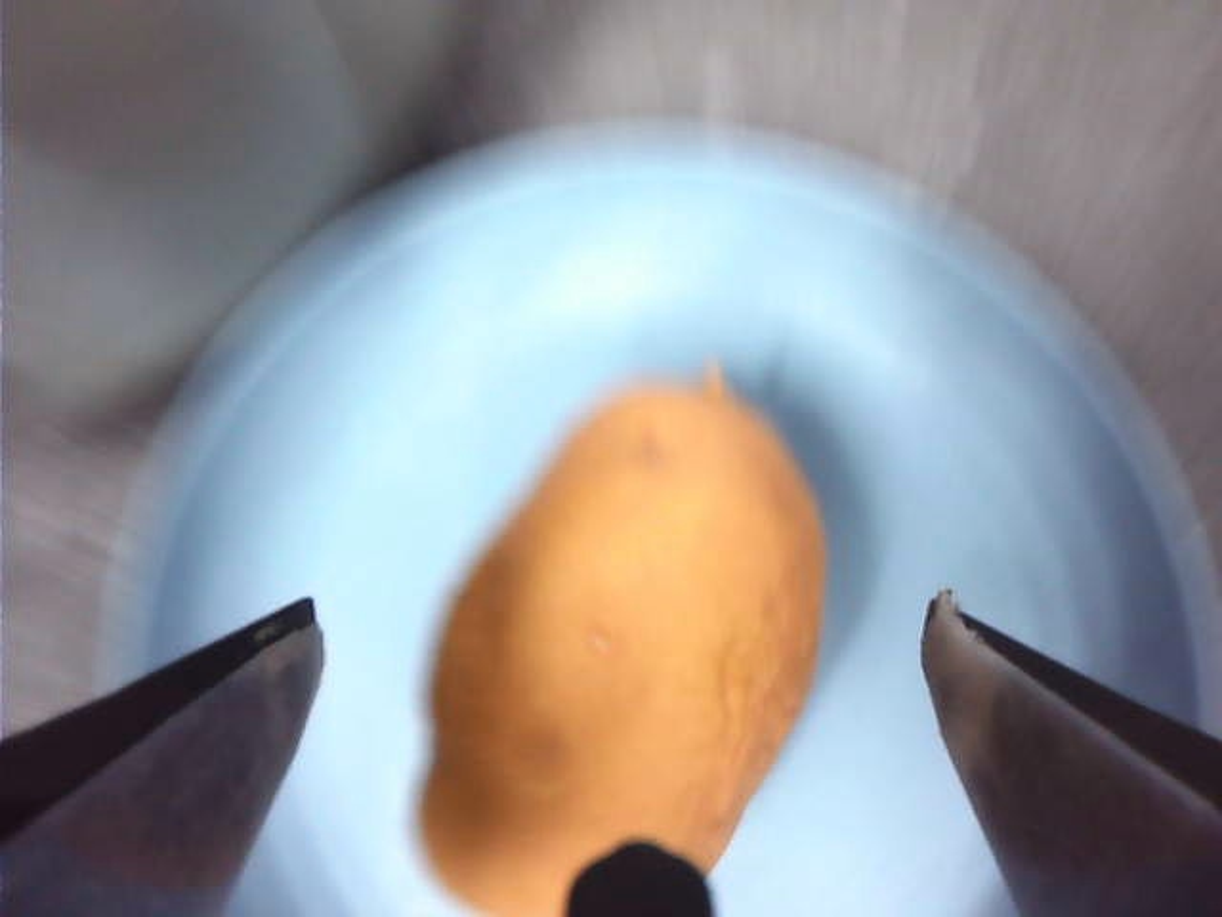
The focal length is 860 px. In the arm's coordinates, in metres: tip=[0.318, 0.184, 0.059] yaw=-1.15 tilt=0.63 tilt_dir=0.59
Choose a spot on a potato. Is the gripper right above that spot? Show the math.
Potato: at (631, 652)
Where the gripper would land: (625, 622)
Error right in the image ≈ 0.002 m
Error up in the image ≈ -0.004 m
Image right, in the arm's axes = (cos(yaw), sin(yaw)) = (cos(-1.15), sin(-1.15)) = (0.408, -0.913)
Image up, in the arm's axes = (-sin(yaw), cos(yaw)) = (0.913, 0.408)
Move = error right × image right + error up × image up = 0.002 × (0.408, -0.913) + (-0.004) × (0.913, 0.408) = (-0.003, -0.003) m
Goal = tip + move = (0.318, 0.184) + (-0.003, -0.003) = (0.315, 0.181) m
Distance to move = √((-0.003)² + (-0.003)²) = 0.004 m
Lined up (within 0.02 m)? 0.004 < 0.02, so yes
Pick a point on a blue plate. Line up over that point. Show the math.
Blue plate: at (955, 344)
Where the gripper would land: (625, 622)
Error right in the image ≈ 0.063 m
Error up in the image ≈ 0.057 m
Image right, in the arm's axes = (cos(yaw), sin(yaw)) = (cos(-1.15), sin(-1.15)) = (0.408, -0.913)
Image up, in the arm's axes = (-sin(yaw), cos(yaw)) = (0.913, 0.408)
Move = error right × image right + error up × image up = 0.063 × (0.408, -0.913) + 0.057 × (0.913, 0.408) = (0.078, -0.034) m
Goal = tip + move = (0.318, 0.184) + (0.078, -0.034) = (0.396, 0.150) m
Distance to move = √(0.078² + (-0.034)²) = 0.085 m
Lined up before moving (within 0.02 m)? 0.085 ≥ 0.02, so no
